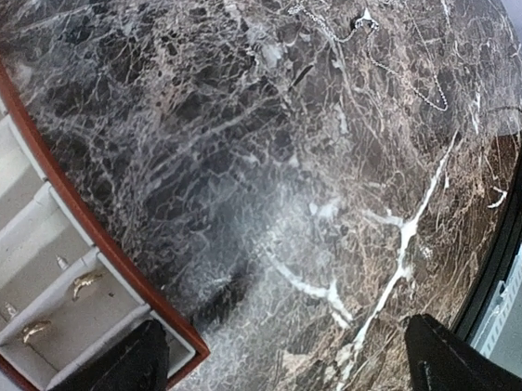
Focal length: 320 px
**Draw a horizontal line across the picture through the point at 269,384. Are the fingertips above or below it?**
Above.

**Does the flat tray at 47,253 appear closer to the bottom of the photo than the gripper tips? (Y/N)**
N.

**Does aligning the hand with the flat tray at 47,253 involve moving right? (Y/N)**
N

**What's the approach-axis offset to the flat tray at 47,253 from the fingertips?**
Approximately 0.8cm.

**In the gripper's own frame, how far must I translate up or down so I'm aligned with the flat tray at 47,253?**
2.2cm up.

